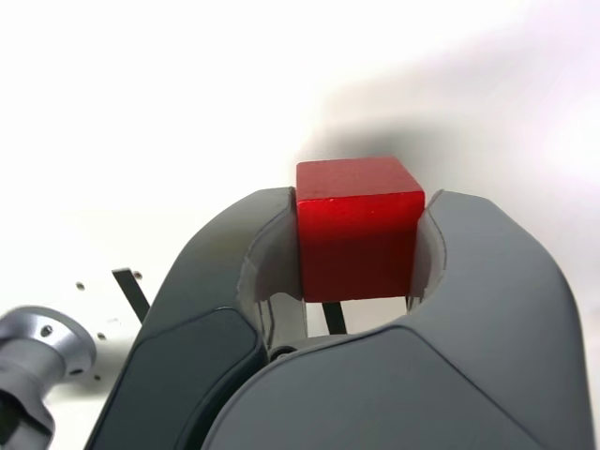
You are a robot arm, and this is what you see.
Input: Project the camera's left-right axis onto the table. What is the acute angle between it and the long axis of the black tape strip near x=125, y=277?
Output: About 76 degrees
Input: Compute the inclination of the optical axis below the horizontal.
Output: About 62 degrees
